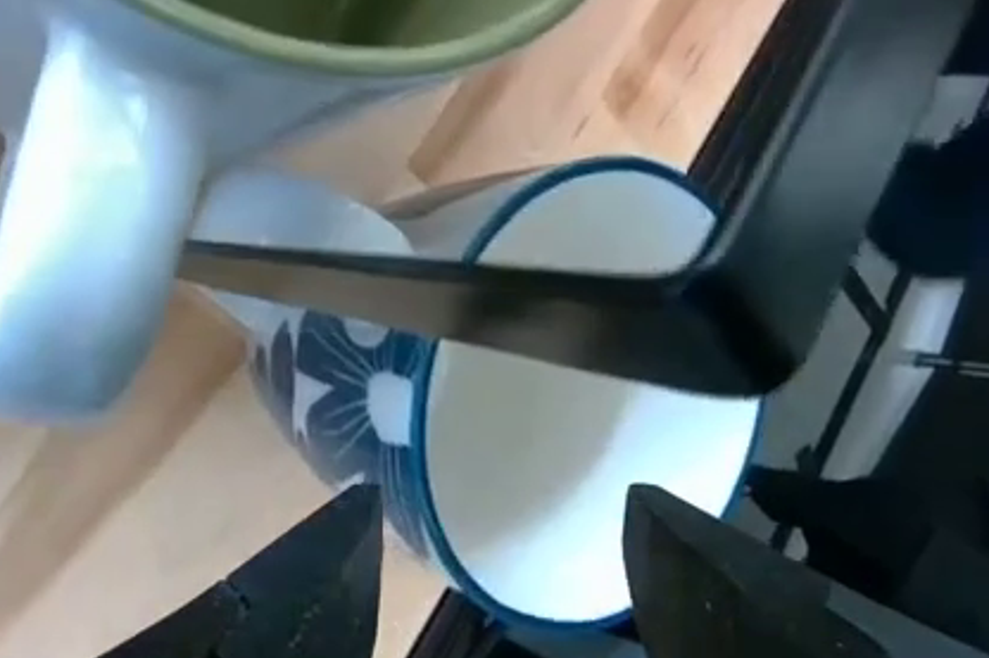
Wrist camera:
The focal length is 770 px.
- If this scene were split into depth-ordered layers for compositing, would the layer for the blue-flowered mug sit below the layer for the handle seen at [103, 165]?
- yes
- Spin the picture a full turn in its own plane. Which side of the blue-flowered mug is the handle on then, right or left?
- left
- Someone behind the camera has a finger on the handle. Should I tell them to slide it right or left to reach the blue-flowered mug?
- right
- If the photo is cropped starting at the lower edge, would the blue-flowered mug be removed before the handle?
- yes
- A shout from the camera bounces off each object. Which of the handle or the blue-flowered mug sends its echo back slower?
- the blue-flowered mug
